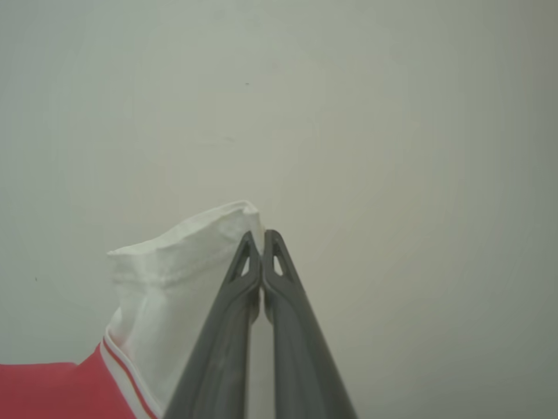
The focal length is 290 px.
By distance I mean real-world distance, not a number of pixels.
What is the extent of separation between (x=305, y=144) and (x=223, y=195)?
18.1cm

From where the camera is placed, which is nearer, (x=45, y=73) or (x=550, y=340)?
(x=550, y=340)

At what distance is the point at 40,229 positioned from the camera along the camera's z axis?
0.557 metres

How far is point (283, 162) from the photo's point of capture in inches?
21.36

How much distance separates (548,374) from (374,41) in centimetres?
65.7

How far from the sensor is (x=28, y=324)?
542mm

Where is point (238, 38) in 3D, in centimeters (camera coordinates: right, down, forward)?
(-7.6, -31.5, 54.9)

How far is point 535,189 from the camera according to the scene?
0.493 metres

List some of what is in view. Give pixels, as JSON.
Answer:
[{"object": "white sleeve", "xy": [173, 291]}]

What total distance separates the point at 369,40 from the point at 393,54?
4.9 cm

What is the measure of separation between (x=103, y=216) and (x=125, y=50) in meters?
0.319

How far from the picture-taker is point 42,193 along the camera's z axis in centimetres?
56.2

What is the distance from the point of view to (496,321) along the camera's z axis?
0.482 m

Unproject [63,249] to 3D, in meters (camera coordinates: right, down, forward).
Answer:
(-0.433, 0.081, 0.552)

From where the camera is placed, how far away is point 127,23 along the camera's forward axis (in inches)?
20.69

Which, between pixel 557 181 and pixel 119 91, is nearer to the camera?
pixel 557 181

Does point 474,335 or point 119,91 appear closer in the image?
point 474,335

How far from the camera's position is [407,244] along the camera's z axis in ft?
1.680
